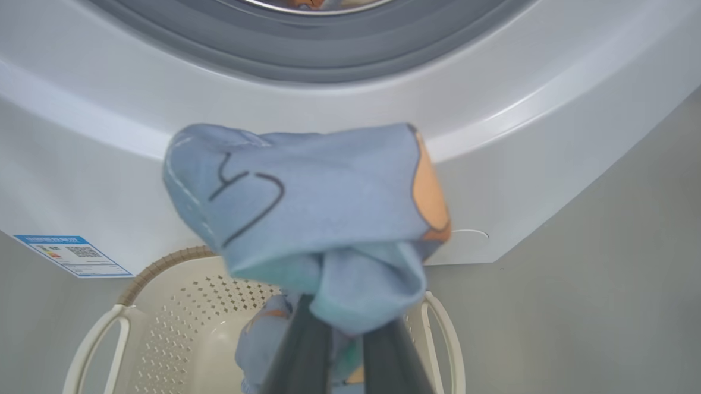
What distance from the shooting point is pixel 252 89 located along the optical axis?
0.19 meters

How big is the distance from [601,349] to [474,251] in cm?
23.1

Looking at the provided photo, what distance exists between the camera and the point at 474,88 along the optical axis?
0.658 ft

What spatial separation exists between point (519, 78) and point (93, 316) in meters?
0.53

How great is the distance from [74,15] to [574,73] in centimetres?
29.6

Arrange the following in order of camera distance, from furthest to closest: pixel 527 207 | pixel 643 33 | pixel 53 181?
pixel 527 207 → pixel 53 181 → pixel 643 33

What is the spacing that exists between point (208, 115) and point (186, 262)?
15.9 centimetres

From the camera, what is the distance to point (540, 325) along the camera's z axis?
40.8 centimetres

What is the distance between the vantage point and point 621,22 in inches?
6.36

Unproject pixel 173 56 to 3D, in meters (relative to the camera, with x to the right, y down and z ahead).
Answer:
(-0.106, -0.084, 0.171)

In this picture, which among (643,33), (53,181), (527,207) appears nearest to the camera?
(643,33)

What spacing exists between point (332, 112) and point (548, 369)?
433 mm

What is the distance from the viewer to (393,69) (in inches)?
7.32

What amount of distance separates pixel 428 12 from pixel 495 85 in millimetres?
73

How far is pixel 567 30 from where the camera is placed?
0.555 ft

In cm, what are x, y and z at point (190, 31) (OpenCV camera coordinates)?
(-9.1, -9.4, 16.2)

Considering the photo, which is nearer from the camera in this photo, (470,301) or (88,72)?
(88,72)

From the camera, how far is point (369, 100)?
20.6 cm

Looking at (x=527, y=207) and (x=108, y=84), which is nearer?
(x=108, y=84)

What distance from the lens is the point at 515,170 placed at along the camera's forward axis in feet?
0.83

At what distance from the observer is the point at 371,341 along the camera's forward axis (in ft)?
0.22

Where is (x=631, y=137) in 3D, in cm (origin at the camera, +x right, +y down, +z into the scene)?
(23.1, -4.9, 23.0)

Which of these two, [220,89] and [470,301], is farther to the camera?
[470,301]
